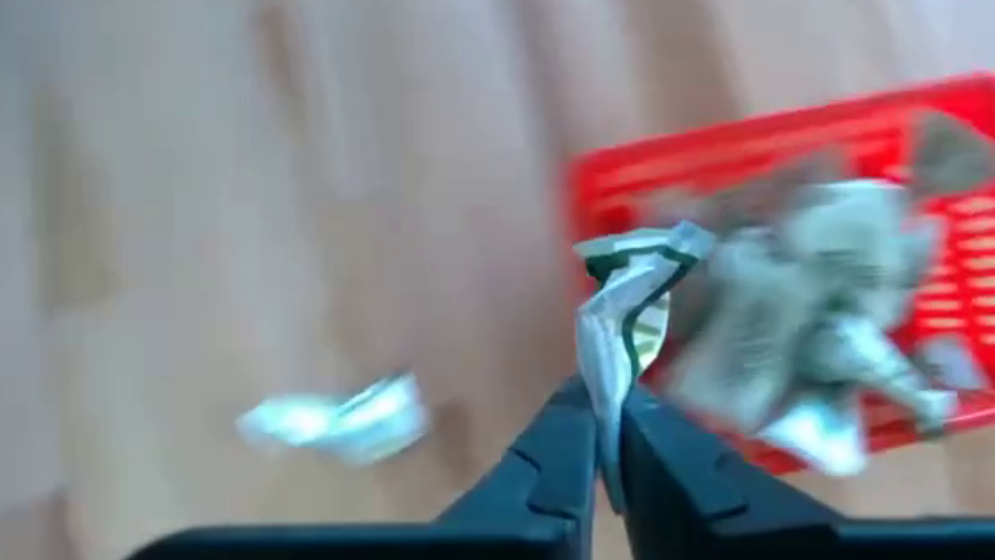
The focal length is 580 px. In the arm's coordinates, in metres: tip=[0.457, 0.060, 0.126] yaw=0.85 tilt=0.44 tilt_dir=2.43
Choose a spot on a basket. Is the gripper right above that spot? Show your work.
Basket: at (972, 173)
Spot straight below the gripper: (579, 371)
Gap right in the picture ~ 0.136 m
Gap up in the picture ~ 0.071 m
Picture right, in the arm's axes = (cos(yaw), sin(yaw)) = (cos(0.85), sin(0.85)) = (0.660, 0.751)
Picture up, in the arm's axes = (-sin(yaw), cos(yaw)) = (-0.751, 0.660)
Move = gap right * picture right + gap up * picture up = 0.136 * (0.660, 0.751) + 0.071 * (-0.751, 0.660) = (0.036, 0.149) m
Goal = tip + move = (0.457, 0.060) + (0.036, 0.149) = (0.493, 0.209) m
Length of the move = sqrt(0.036**2 + 0.149**2) = 0.153 m
Lined up (within 0.02 m)? 0.153 >= 0.02, so no
